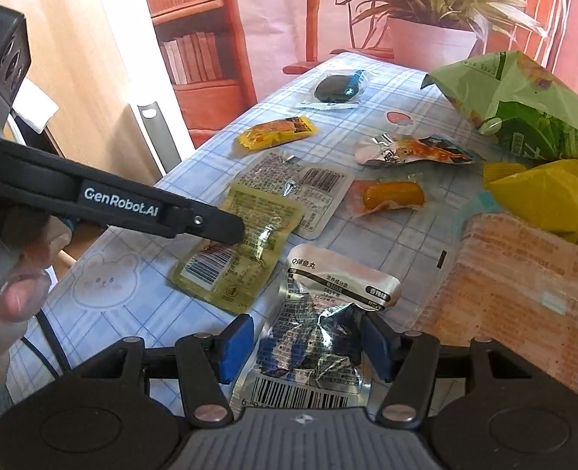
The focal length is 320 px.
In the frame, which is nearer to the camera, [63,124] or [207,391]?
[207,391]

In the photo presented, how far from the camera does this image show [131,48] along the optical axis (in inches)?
28.63

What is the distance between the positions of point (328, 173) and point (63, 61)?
856 mm

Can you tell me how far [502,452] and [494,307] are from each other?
86 mm

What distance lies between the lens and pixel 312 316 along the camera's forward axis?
13.7 cm

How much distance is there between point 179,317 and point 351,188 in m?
0.141

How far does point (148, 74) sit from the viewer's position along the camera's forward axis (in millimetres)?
810

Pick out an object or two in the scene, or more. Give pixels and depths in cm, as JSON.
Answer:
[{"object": "crumpled silver pouch", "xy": [328, 299], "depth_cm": 14.4}]

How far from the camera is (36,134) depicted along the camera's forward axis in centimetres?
62.1

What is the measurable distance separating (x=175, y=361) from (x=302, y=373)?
0.059 meters

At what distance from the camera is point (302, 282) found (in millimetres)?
154

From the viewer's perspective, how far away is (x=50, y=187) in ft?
0.275

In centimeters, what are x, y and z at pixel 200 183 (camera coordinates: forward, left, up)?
(26.0, 7.4, 4.3)

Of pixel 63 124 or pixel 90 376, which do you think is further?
pixel 63 124

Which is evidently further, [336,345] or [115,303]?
[115,303]

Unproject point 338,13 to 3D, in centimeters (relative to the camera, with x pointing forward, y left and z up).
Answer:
(40.8, -7.2, 34.4)

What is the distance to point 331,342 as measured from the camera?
0.422 ft

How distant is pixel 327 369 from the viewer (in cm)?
12.3
